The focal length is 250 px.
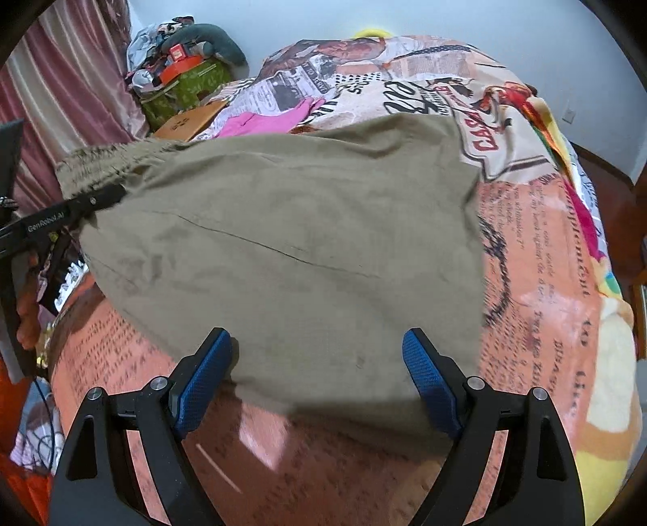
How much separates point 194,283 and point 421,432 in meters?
0.14

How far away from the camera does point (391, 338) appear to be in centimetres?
11.6

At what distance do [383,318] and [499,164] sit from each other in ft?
0.90

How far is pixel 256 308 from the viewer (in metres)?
0.12

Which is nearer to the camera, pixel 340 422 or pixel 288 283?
pixel 340 422

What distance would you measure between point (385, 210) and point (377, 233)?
0.02 m

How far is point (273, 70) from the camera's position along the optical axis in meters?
0.56

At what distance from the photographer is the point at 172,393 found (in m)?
0.06

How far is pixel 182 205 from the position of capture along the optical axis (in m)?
0.16

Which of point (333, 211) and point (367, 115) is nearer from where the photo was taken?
point (333, 211)

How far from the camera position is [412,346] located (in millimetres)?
99

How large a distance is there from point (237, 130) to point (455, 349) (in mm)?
536

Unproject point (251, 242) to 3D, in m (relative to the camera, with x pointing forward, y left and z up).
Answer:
(0.147, 0.039, 0.015)

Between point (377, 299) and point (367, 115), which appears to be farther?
point (367, 115)

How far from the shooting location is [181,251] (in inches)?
5.69

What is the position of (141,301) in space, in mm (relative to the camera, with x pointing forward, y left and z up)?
(123, 106, -20)

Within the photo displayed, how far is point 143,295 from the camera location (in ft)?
0.41
